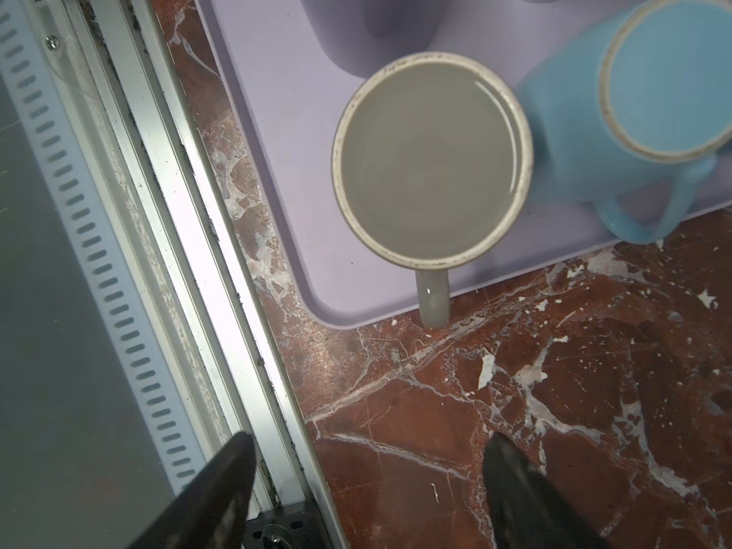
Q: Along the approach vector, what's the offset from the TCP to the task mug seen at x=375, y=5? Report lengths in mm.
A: 125 mm.
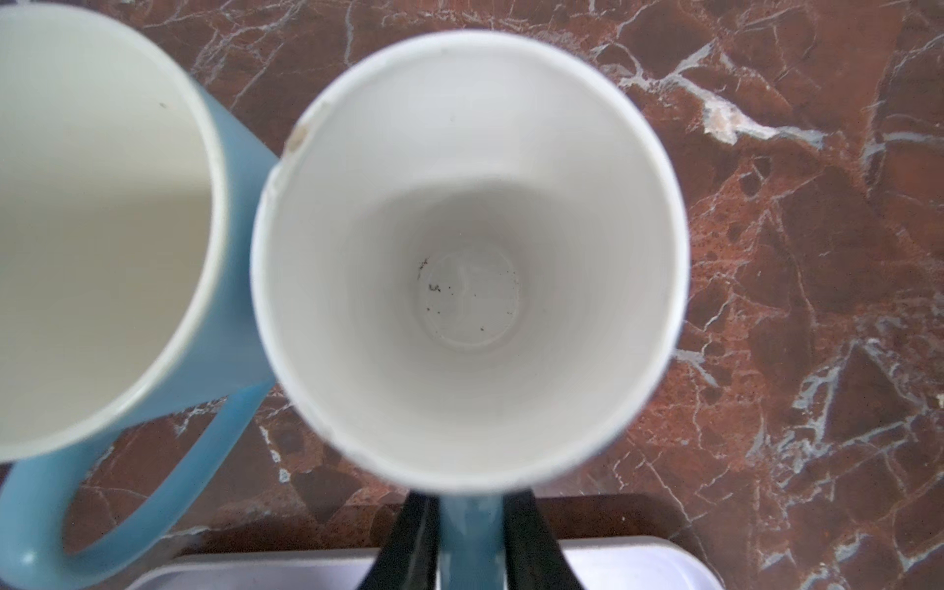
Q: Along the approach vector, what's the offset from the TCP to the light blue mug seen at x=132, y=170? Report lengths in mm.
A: 39 mm.
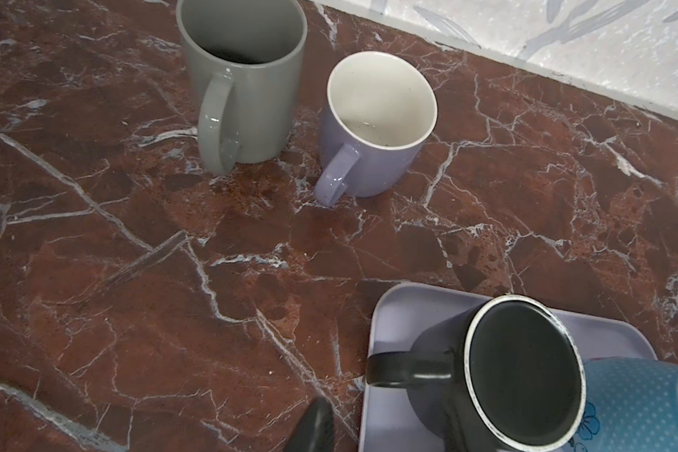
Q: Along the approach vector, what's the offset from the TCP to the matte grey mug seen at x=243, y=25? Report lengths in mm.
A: 263 mm.
